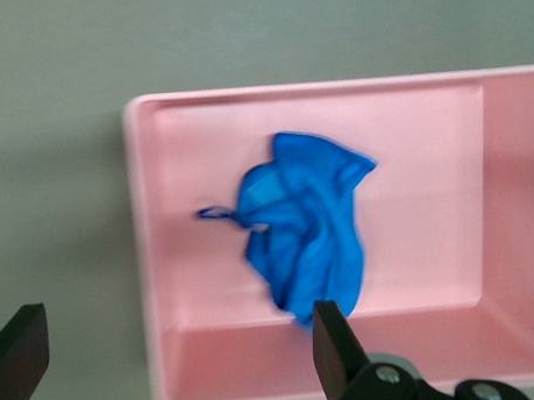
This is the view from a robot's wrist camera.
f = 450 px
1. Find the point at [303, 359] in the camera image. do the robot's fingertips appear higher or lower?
The robot's fingertips are higher in the camera image.
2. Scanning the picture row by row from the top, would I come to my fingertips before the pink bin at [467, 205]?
No.
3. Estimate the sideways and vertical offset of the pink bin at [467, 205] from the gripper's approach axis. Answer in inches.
Go 10.1 inches to the right and 1.1 inches down.
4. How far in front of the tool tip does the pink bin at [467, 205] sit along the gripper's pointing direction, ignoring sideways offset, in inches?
It's 10.1 inches.
